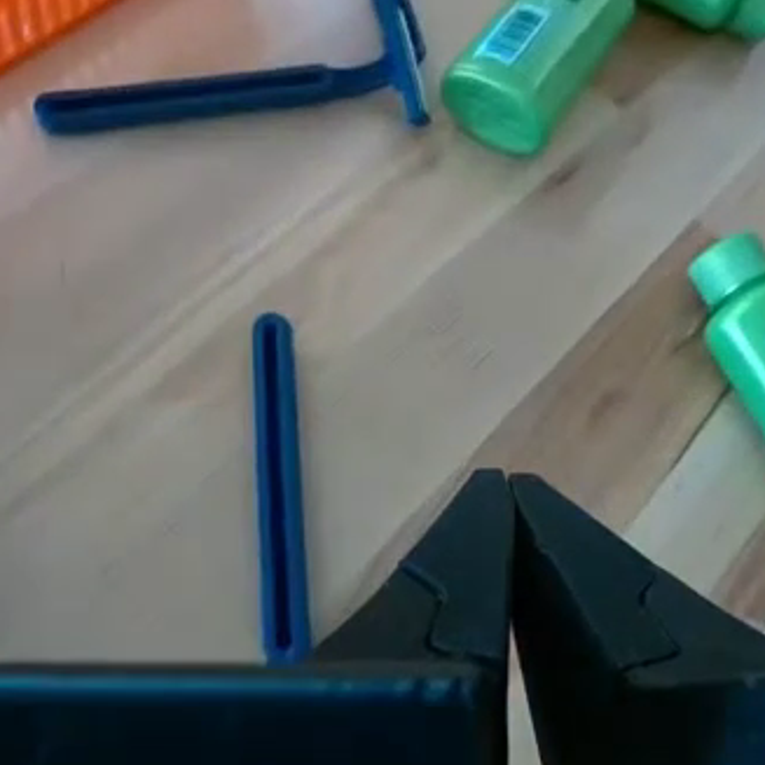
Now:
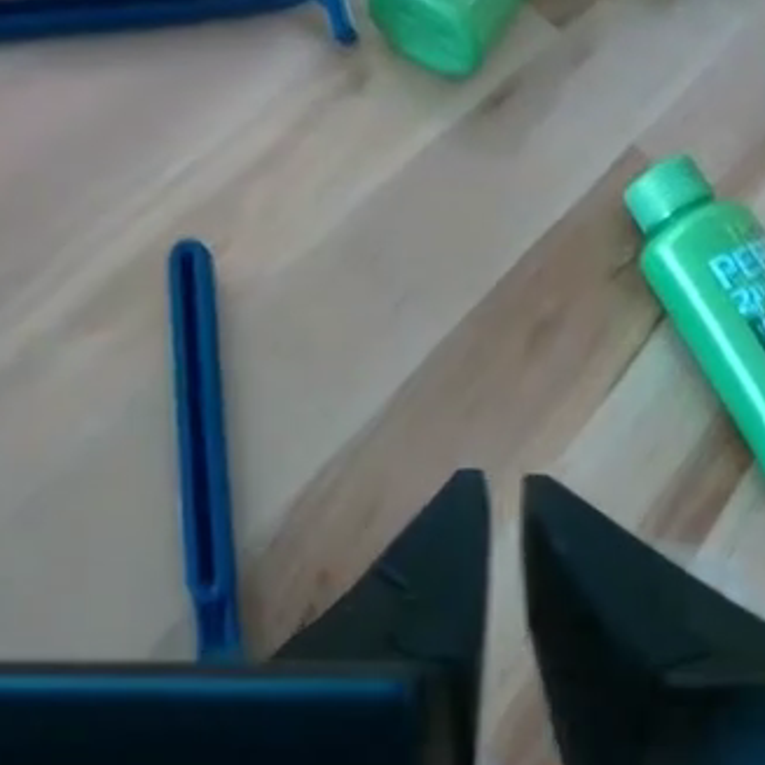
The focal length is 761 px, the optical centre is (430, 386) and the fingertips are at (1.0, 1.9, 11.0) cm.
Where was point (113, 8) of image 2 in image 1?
[205, 98]
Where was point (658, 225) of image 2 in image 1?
[723, 300]
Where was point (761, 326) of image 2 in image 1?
out of view
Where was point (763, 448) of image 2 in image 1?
out of view
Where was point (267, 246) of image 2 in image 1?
[344, 320]
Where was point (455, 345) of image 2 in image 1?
[522, 417]
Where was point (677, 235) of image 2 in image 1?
[742, 309]
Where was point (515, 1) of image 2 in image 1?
[578, 84]
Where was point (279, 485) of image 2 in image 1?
[354, 552]
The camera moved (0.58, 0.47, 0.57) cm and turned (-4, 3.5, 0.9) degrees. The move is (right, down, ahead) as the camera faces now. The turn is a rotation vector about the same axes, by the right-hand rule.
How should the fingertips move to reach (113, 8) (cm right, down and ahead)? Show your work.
In image 1: (205, 98)
Lens distortion: small
Corrected for the turn = (205, 98) rotated by (4, -3.5, -0.9) degrees = (141, 33)
Parallax in x = 141 − 113 = 28 px
Pixels from centre = 141 − 430 = -289 px
Depth = (focal length × move right − pixels from centre × move ahead) / parallax = (761 × 0.58 − (-289) × 0.57) / 28 = (441.38 − (-164.73)) / 28 = 606.11 / 28 = 21.6 cm
Right of the camera ≈ -9.1 cm
Down from the camera ≈ -10.9 cm
Offset = (right, down, depth) − fingertips = (-9.1, -10.9, 21.6) − (1.0, 1.9, 11.0) = (-10.1, -12.8, 10.6) cm
Between the fingers? no
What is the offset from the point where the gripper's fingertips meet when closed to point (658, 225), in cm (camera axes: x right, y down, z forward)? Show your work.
In image 1: (723, 300)
Lens distortion: small
Corrected for the turn = (723, 300) rotated by (4, -3.5, -0.9) degrees = (672, 244)
Parallax in y = 244 − 225 = 19 px
Pixels from centre = 244 − 386 = -142 px
Depth = (focal length × move down − pixels from centre × move ahead) / parallax = (761 × 0.47 − (-142) × 0.57) / 19 = (357.67 − (-80.94)) / 19 = 438.61 / 19 = 23.1 cm
Right of the camera = (x − centre x) × depth / focal length = (658 − 430) × 23.1 / 761 = 6.9 cm
Down from the camera = (y − centre y) × depth / focal length = (225 − 386) × 23.1 / 761 = -4.9 cm
Offset = (right, down, depth) − fingertips = (6.9, -4.9, 23.1) − (1.0, 1.9, 11.0) = (5.9, -6.8, 12.1) cm
Between the fingers? no
